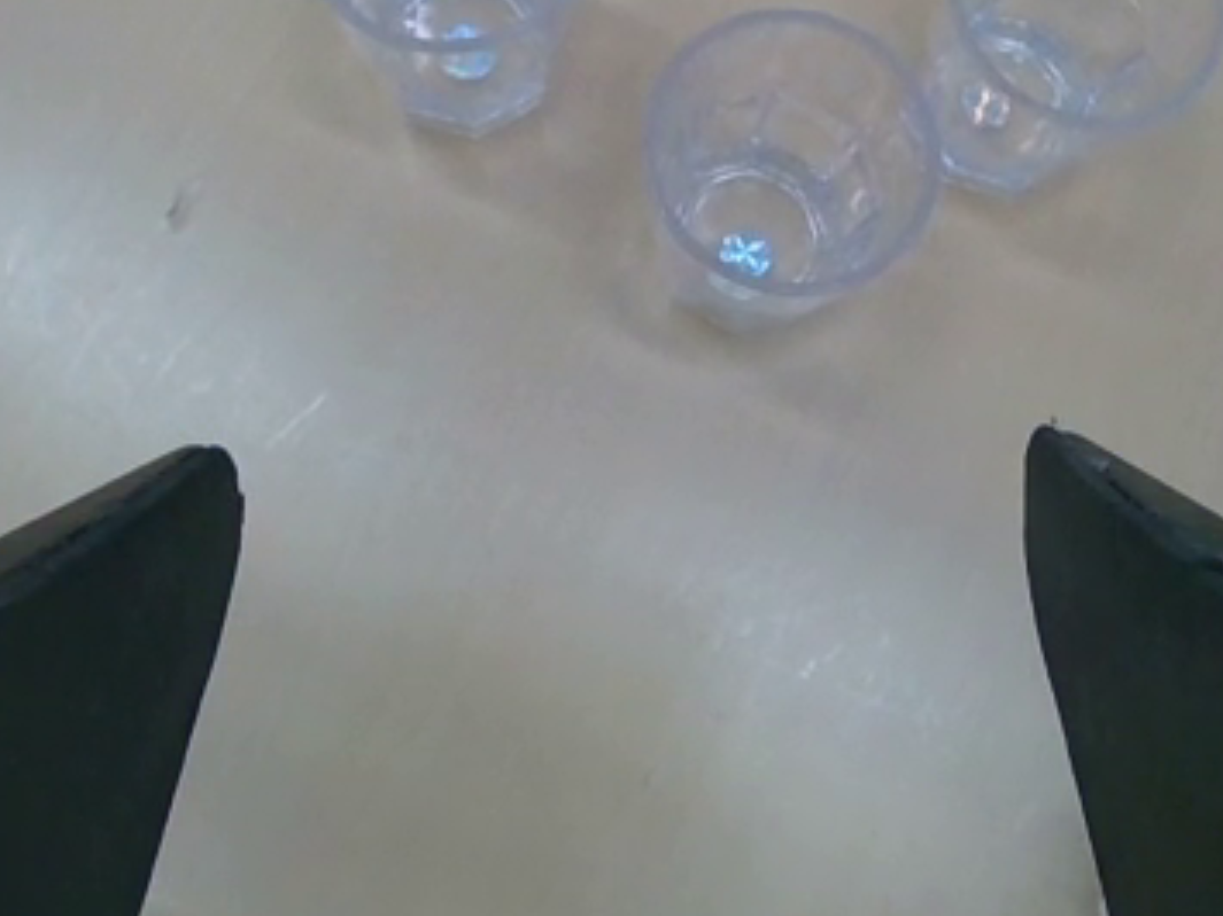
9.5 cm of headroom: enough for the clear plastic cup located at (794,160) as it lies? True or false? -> true
